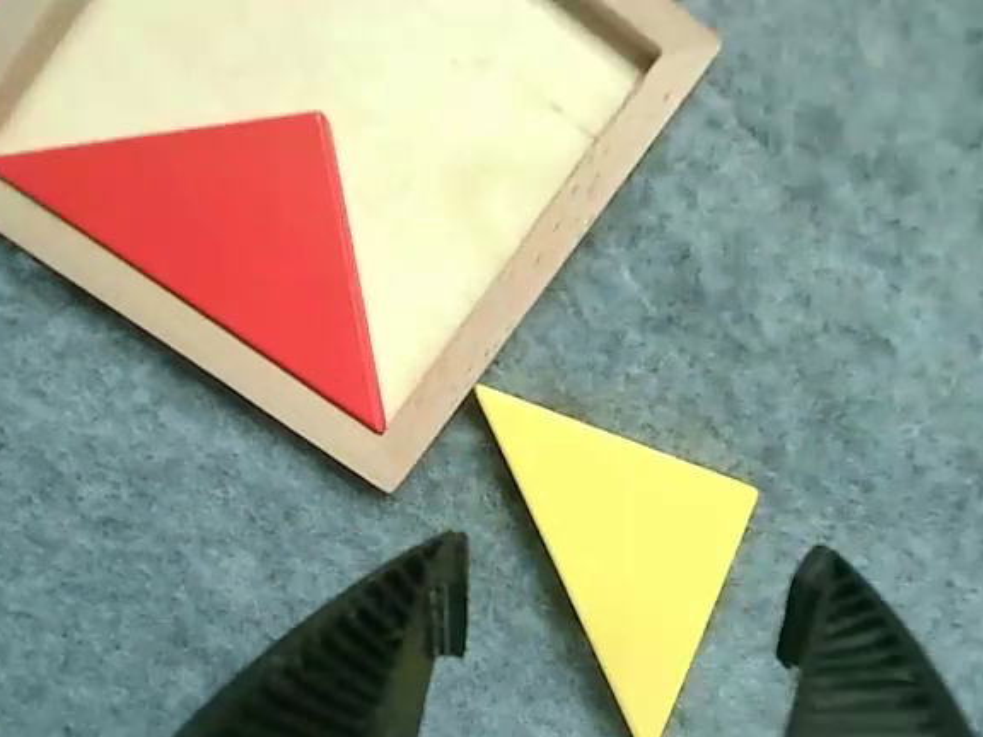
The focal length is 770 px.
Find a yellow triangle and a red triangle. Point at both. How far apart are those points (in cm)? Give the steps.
Yellow triangle: pixel (640, 528), depth ≈ 16.9 cm
Red triangle: pixel (227, 214), depth ≈ 15.8 cm
Gap across the image ≈ 10.9 cm
Depth gap = 16.9 − 15.8 = 1.1 cm
Total distance = √(gap across the image² + depth gap²) = √(10.9² + 1.1²) = 11.0 cm
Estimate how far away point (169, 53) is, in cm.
15.6
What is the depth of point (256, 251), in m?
0.159
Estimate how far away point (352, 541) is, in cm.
17.2
